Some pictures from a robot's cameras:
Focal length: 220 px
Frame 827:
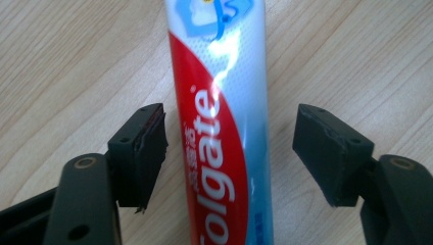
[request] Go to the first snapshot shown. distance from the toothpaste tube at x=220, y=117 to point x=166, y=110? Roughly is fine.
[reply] Straight line: 0.04 m.
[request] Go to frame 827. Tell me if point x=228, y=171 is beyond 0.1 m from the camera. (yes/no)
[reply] No
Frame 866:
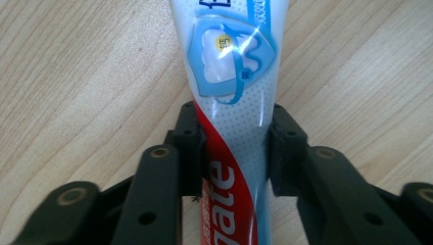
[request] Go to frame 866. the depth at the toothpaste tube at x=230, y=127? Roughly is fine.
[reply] Roughly 0.08 m from the viewpoint.
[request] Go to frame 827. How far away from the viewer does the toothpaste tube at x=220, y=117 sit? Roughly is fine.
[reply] The camera is 0.09 m from the toothpaste tube at x=220, y=117.
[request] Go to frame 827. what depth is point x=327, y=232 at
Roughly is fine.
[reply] The depth is 0.13 m.
